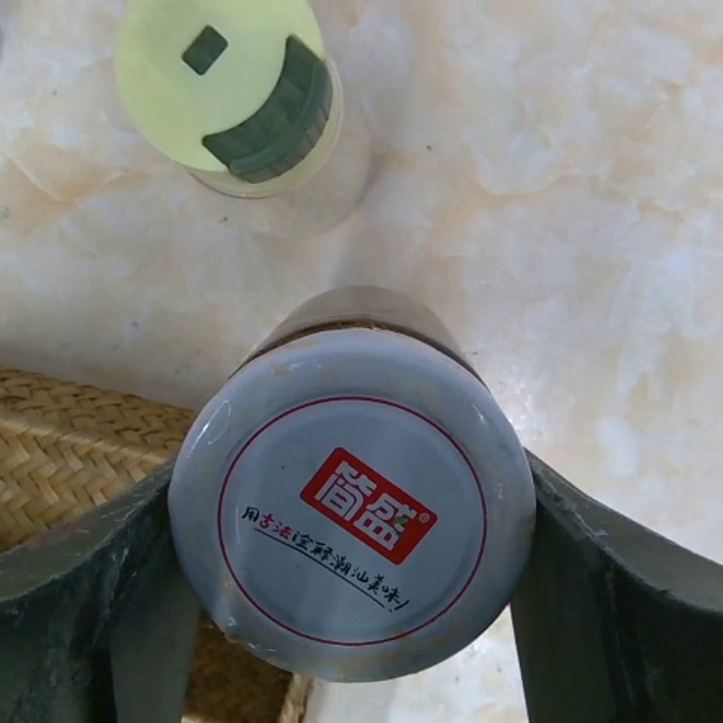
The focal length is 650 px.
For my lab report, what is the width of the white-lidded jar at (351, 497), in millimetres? 59 mm
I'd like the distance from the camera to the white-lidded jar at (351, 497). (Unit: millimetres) 104 mm
